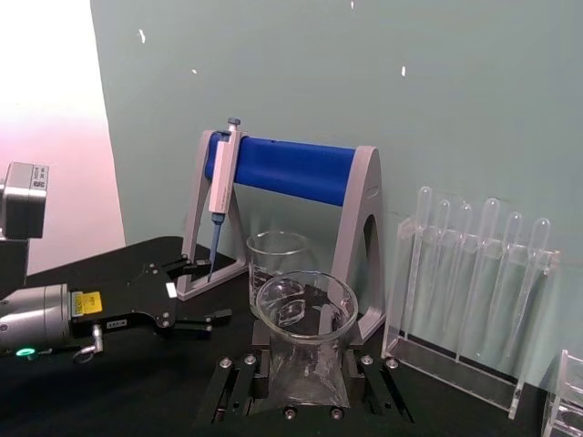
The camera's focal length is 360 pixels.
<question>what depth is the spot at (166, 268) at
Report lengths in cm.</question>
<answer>40.1 cm</answer>
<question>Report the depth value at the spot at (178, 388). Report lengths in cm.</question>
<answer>41.0 cm</answer>
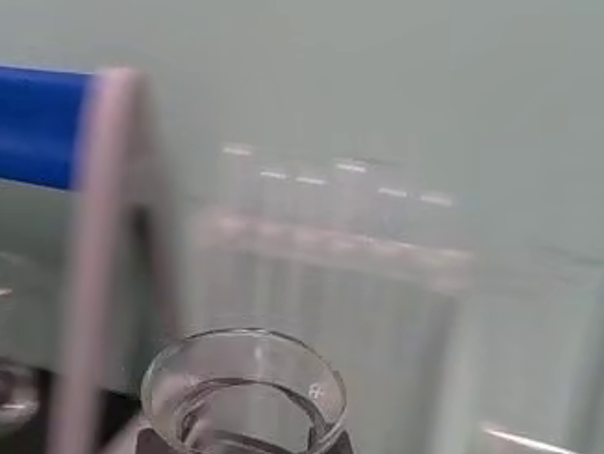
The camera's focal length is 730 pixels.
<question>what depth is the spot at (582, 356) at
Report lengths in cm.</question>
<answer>44.9 cm</answer>
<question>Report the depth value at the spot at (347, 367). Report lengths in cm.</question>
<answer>50.6 cm</answer>
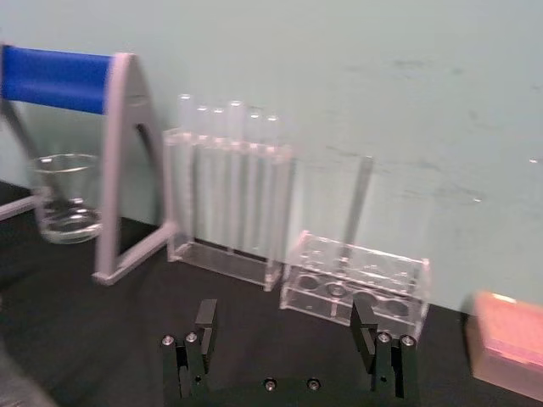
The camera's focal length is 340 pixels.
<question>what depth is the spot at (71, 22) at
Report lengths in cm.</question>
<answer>49.1 cm</answer>
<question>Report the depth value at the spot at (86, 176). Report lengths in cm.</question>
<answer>47.9 cm</answer>
